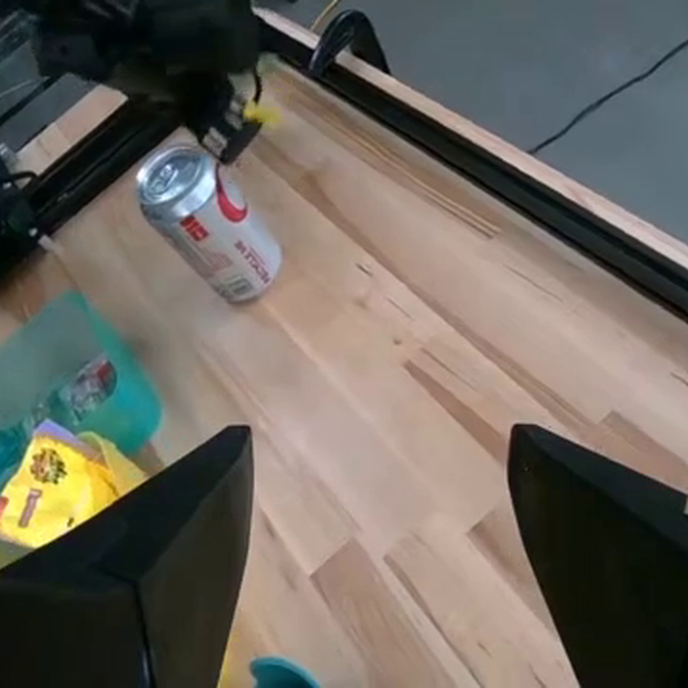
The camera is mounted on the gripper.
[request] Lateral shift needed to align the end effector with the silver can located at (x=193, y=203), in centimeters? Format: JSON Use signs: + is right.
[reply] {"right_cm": -10.4}
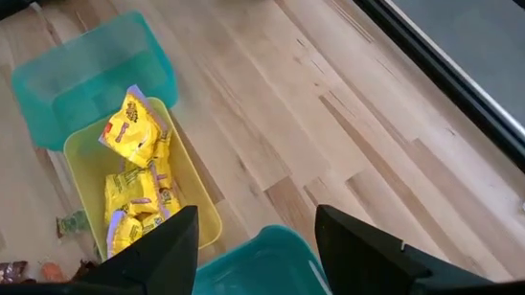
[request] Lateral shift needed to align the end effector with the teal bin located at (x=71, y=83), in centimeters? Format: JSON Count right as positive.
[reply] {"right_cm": -24.6}
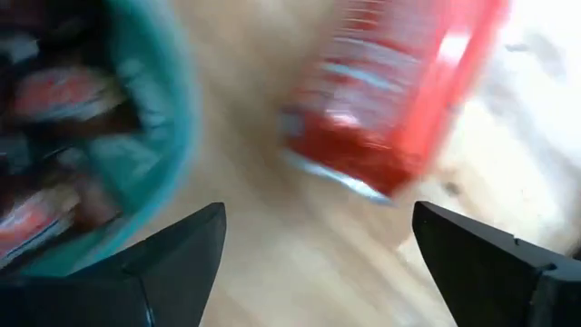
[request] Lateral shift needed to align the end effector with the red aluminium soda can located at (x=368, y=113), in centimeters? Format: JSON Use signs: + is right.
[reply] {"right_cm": 1.3}
